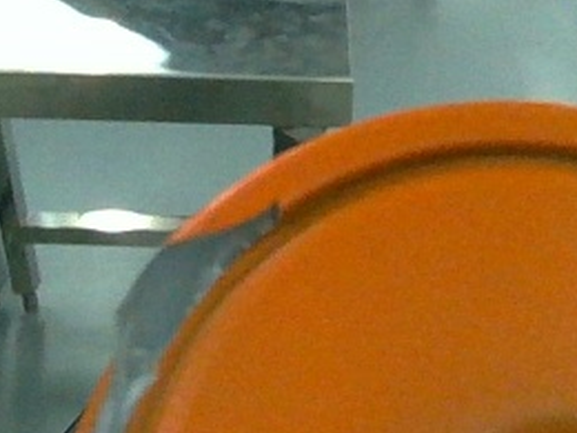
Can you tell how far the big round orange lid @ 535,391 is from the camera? 9.8 cm.
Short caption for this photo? Round orange object near a metal table
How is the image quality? The image is grainy and soft, with bright glare on the metal tabletop.
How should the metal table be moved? Hold it by its frame and keep it level so nothing on top slides off.
